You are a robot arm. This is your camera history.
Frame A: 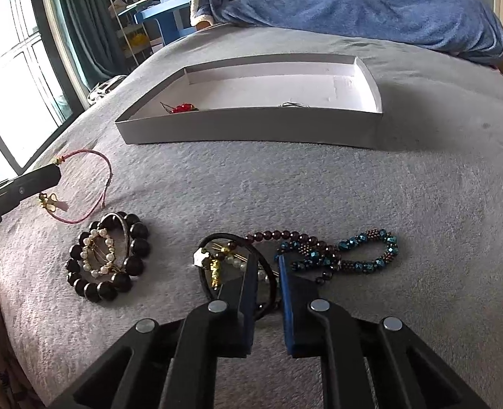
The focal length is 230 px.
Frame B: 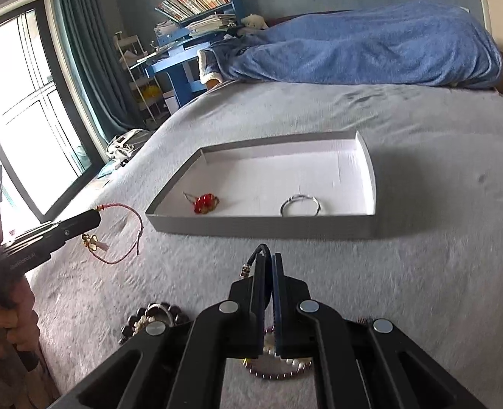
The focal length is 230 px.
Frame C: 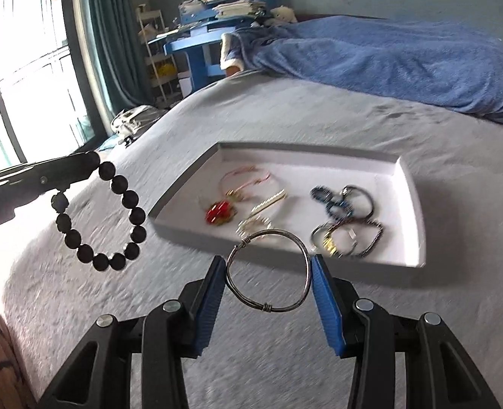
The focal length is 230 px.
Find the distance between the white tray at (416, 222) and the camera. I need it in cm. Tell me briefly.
It's about 19.3 cm away.
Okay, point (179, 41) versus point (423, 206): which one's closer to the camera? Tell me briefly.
Point (423, 206) is in front.
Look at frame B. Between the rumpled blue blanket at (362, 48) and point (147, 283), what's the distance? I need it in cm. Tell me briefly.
Around 100.2 cm, point to point.
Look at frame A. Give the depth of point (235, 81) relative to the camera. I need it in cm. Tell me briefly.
Close to 33.0 cm.
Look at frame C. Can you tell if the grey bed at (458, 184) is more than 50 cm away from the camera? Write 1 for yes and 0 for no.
0
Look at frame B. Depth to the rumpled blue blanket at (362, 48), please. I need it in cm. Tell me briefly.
That's 68.4 cm.
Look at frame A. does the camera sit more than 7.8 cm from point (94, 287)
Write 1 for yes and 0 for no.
1
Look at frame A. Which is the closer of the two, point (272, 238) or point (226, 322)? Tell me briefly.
It looks like point (226, 322) is nearer.
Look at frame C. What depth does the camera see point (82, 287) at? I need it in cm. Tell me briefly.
The camera is 22.5 cm from point (82, 287).
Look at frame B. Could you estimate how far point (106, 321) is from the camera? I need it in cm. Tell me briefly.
It's roughly 21.8 cm from the lens.
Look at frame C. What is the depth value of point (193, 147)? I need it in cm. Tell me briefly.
Around 45.9 cm.
